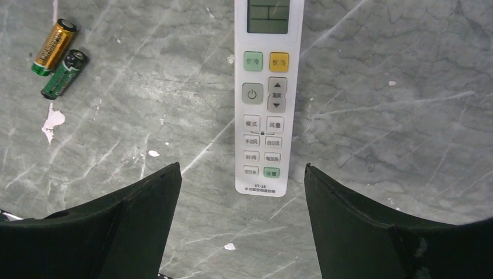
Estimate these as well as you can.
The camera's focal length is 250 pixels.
Right or left: which way to slide the gripper toward the gold battery @ 62,34?
A. left B. right
Answer: A
Can you confirm the jaws are lined up with the dark battery @ 74,62 to within 5 cm?
A. Yes B. No
Answer: B
What's the distance to the white remote control @ 267,18 from the camera position?
A. 12.8 cm B. 7.0 cm
Answer: A
